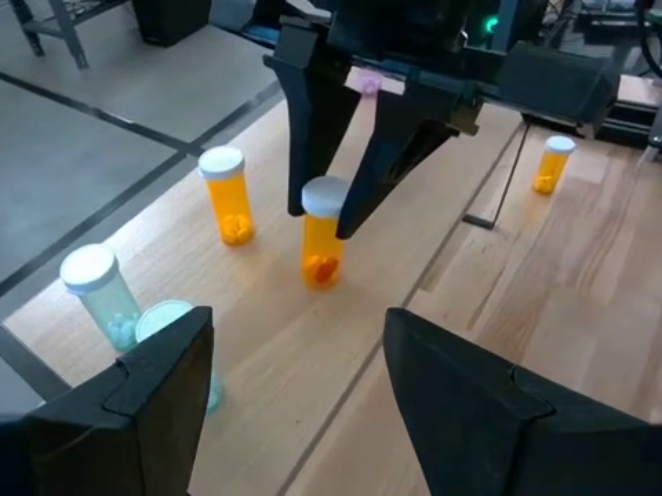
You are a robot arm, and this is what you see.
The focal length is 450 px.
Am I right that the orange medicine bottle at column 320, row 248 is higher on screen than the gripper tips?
Yes.
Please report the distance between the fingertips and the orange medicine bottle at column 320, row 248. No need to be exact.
I estimate 14 centimetres.
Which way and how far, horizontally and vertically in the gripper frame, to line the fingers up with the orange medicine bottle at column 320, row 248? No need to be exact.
You'd move 2 centimetres right and 3 centimetres down.
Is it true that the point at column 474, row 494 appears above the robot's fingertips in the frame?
No.
